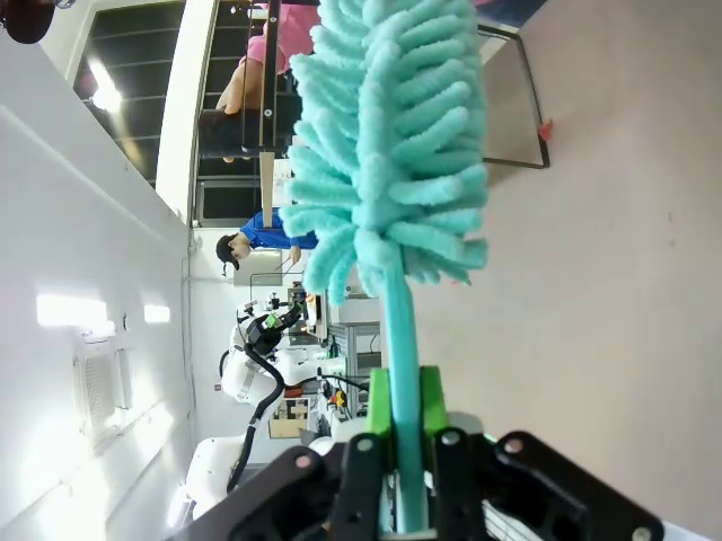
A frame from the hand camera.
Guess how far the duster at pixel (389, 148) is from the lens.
Around 12 cm.

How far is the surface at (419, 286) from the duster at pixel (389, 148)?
Around 81 cm.

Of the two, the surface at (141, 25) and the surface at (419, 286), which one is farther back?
The surface at (141, 25).

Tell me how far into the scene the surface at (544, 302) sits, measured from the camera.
Around 49 cm.

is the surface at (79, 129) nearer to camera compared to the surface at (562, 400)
No.

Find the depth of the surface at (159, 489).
Around 396 cm.

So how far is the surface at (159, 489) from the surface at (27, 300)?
Around 309 cm.

